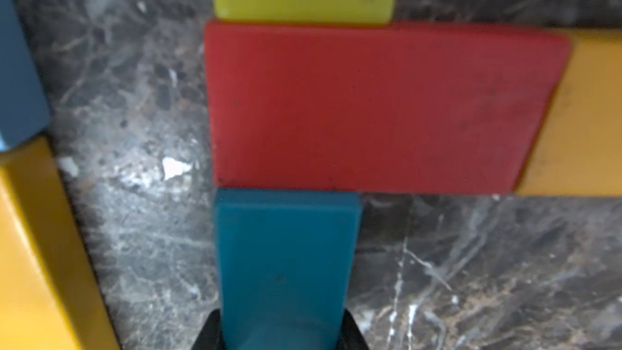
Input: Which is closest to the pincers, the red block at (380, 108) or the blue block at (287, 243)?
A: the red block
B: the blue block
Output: B
